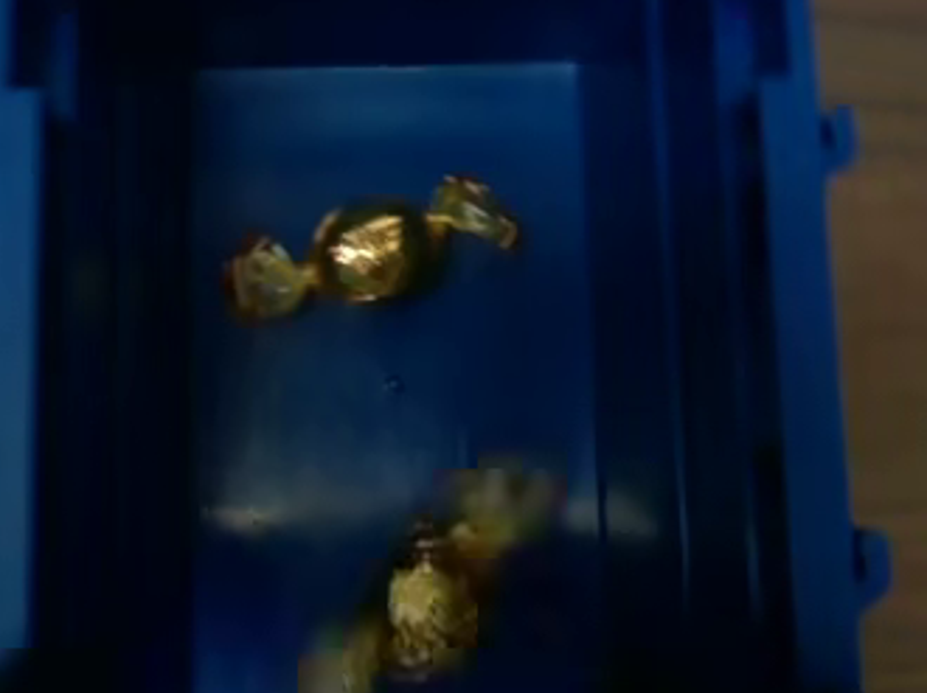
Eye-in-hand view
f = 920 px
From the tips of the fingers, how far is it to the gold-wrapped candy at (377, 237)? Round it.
Around 4 in, I'd say.
